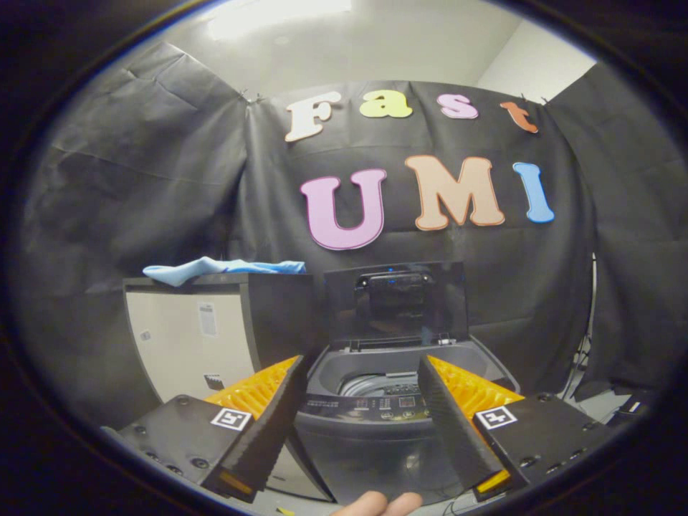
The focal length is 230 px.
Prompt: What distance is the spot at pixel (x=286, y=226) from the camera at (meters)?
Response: 0.844 m

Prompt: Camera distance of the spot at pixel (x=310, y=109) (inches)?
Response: 33.7 in

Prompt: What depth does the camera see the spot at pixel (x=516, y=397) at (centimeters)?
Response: 6.8 cm

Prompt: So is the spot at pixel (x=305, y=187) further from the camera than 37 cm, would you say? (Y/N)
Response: Y

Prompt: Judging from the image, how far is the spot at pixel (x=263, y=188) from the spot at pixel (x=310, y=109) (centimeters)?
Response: 48.4 cm

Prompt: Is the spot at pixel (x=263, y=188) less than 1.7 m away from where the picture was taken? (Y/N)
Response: Y

